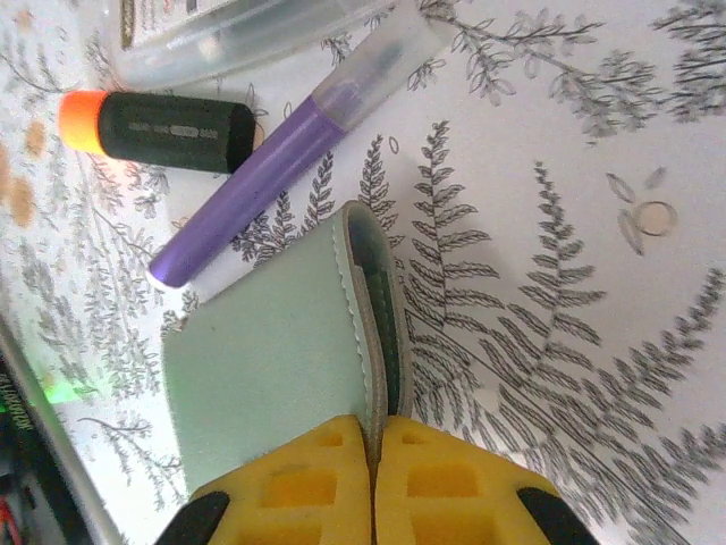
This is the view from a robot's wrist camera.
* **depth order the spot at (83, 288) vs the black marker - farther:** The spot at (83, 288)
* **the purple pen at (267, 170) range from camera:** 14 cm
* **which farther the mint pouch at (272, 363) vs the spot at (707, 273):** The mint pouch at (272, 363)
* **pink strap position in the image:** Pink strap not visible
